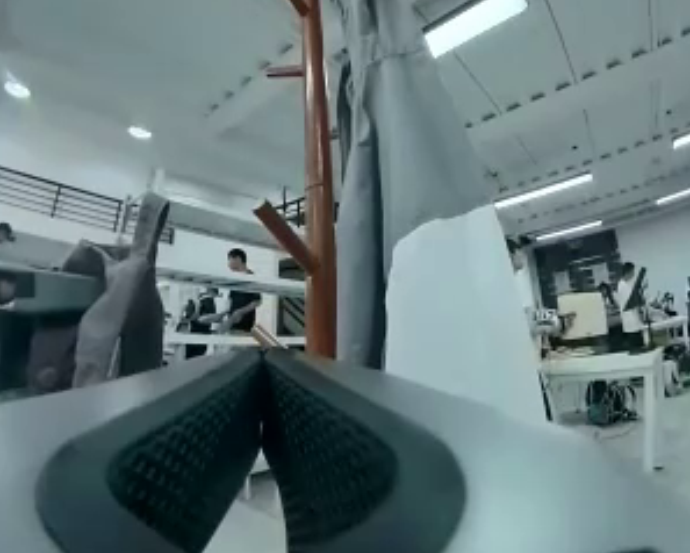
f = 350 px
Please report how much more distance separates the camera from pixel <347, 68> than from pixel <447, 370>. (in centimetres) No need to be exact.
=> Approx. 15 cm
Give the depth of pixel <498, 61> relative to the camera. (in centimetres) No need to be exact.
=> Approx. 226 cm
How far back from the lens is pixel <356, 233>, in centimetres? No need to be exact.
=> Approx. 29 cm
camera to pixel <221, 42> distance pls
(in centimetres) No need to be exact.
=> Approx. 182 cm
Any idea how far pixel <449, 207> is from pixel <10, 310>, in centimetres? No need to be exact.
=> Approx. 33 cm
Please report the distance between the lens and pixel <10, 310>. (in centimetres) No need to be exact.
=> Approx. 19 cm
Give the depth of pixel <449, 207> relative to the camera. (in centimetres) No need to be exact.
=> Approx. 26 cm
